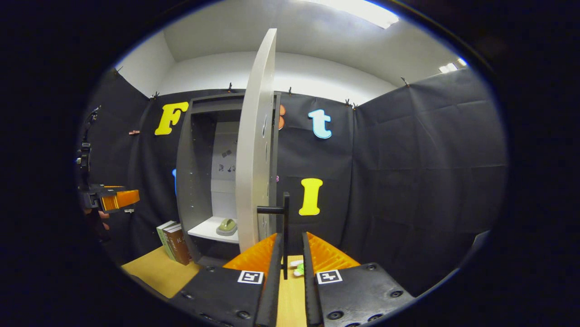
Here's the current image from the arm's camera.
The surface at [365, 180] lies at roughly 20.3 centimetres from the camera.
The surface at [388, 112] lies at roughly 15.7 centimetres from the camera.
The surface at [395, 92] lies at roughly 13.5 centimetres from the camera.
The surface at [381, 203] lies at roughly 16.6 centimetres from the camera.
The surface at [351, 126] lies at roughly 23.8 centimetres from the camera.
